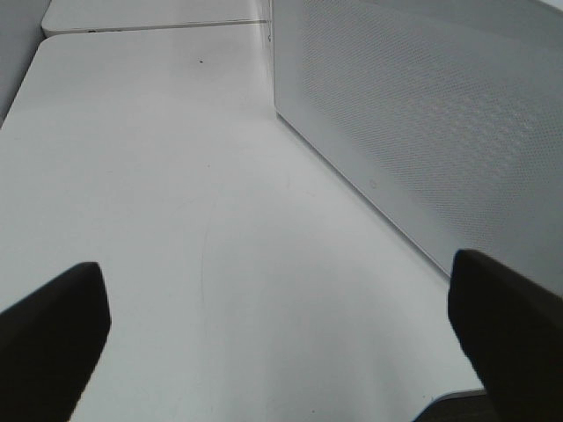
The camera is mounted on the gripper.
nearer to lens (pixel (323, 232) / pixel (408, 381)) = pixel (408, 381)
camera depth of pixel (74, 390) = 0.11 m
pixel (397, 389) distance from viewpoint = 0.34 m
pixel (522, 110) depth from viewpoint = 0.26 m
pixel (35, 155) camera range = 0.52 m
pixel (447, 54) distance from lens = 0.29 m
